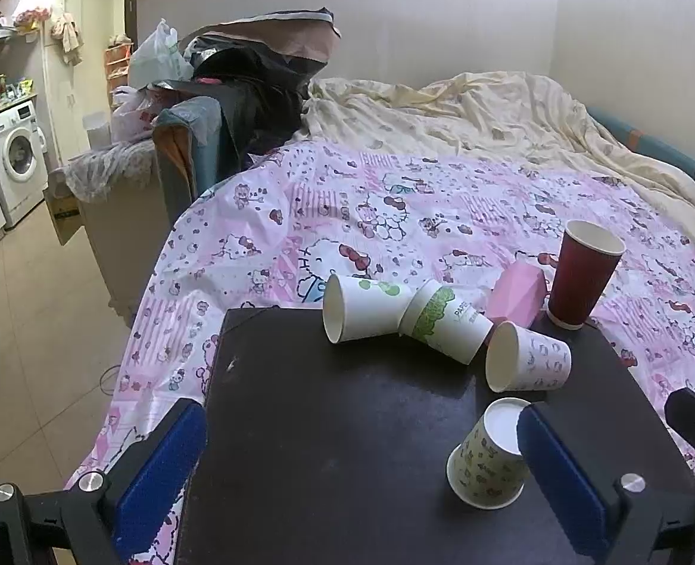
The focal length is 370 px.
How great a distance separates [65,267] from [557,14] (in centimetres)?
283.1

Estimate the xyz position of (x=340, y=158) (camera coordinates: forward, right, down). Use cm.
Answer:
(84.7, -1.7, -29.6)

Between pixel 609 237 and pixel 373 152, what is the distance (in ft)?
2.366

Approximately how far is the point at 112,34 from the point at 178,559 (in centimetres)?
391.6

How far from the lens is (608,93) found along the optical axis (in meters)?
1.145

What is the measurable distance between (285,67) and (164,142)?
0.774 meters

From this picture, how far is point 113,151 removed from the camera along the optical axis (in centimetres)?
69.1

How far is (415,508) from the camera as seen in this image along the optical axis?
0.785 feet

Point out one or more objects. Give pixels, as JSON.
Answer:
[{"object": "washing machine", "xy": [16, 161]}]

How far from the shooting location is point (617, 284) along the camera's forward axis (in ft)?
1.606

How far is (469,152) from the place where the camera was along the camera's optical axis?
41.22 inches

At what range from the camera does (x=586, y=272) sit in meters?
0.373

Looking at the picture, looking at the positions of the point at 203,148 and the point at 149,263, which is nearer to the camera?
the point at 203,148

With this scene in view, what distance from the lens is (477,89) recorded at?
1354 millimetres

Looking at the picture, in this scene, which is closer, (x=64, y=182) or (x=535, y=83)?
(x=64, y=182)

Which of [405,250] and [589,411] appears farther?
[405,250]

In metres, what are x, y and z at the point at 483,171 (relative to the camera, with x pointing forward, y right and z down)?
(0.870, 0.348, -0.287)

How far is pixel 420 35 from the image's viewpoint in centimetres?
140.9
